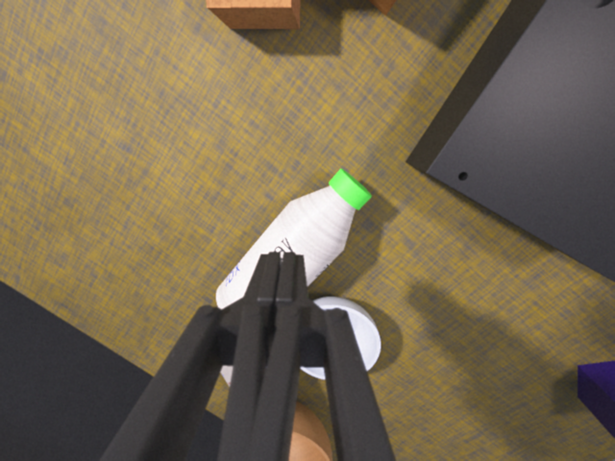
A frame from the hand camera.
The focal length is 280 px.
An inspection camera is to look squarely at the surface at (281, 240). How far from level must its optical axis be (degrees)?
55°
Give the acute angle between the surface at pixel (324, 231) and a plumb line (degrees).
62°
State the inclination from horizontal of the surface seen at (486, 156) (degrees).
0°
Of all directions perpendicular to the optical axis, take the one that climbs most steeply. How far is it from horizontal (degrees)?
21°
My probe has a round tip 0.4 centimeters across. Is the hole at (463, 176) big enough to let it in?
yes
